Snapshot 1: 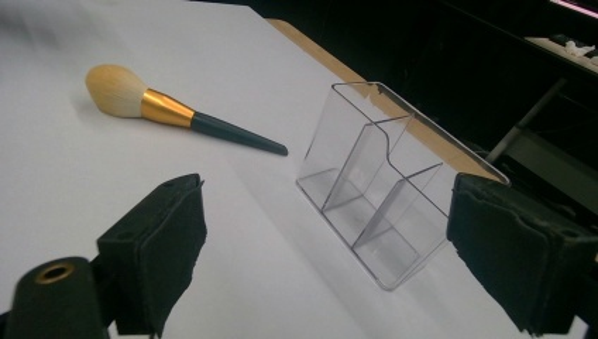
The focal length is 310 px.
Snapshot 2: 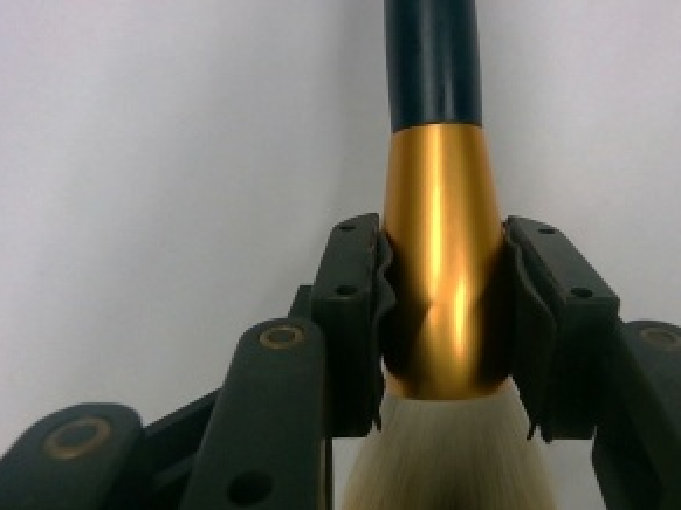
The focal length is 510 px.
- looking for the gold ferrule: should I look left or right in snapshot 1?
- left
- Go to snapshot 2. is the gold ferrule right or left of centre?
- right
